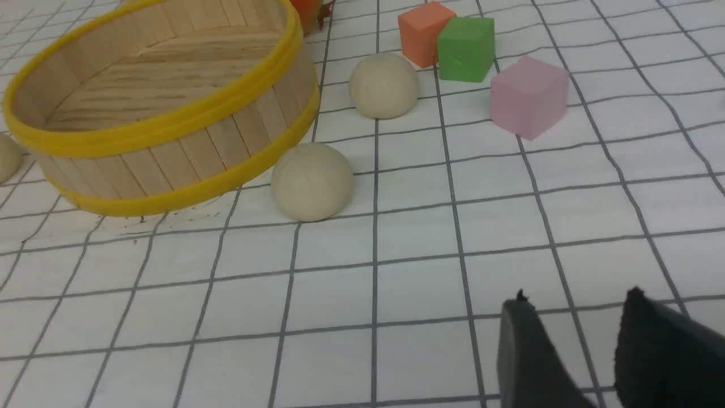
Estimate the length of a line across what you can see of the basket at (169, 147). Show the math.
Real size ≈ 20.0 cm
Edges: (26, 148), (308, 55)
Size in the image = √((308 − 26)² + (148 − 55)²) = 297 px
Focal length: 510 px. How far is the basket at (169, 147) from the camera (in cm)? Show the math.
Distance = focal length × real size / size in the image = 510 × 20.0 / 297 = 34.3 cm
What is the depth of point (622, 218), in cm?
27.2
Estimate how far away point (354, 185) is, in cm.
33.5
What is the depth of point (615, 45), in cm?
38.3
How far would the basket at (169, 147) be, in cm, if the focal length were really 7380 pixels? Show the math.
Distance = focal length × real size / size in the image = 7380 × 20.0 / 297 = 497.0 cm
